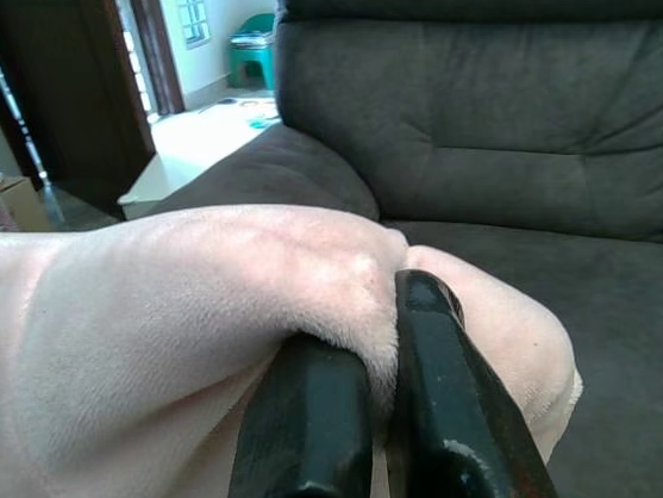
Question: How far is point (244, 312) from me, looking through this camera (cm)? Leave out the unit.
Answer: 6.8

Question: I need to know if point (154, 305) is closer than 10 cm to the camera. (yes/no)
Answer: yes

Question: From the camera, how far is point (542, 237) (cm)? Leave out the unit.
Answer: 75.7

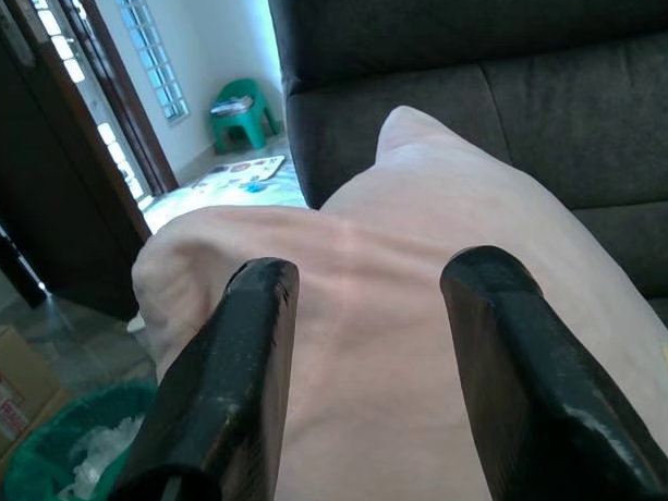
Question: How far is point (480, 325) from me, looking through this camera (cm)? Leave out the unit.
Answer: 8.0

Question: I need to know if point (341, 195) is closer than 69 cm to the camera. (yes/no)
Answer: yes

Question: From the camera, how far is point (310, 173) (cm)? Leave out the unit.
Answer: 61.4

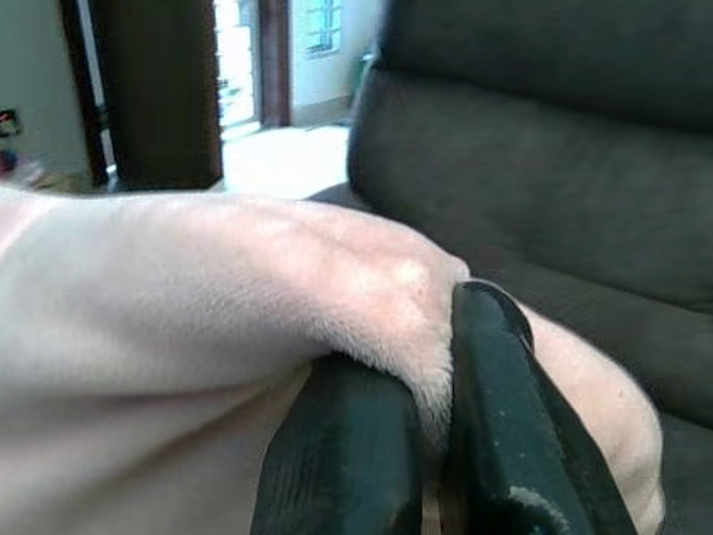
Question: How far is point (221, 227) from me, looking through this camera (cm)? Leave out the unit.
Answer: 8.1

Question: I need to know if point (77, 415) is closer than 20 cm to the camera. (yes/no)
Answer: yes

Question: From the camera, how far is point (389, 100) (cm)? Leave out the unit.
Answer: 80.4

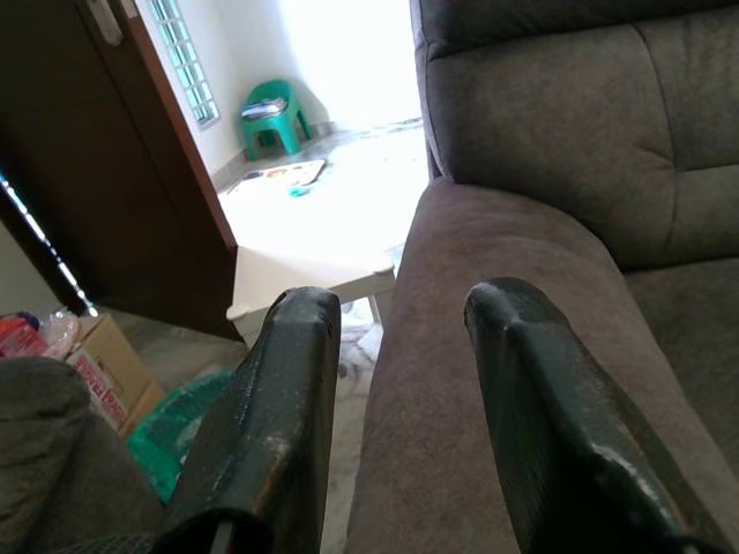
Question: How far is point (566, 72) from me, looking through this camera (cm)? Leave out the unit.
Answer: 59.6

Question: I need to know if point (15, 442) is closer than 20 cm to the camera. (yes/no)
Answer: no

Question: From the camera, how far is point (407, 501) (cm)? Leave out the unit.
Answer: 28.7

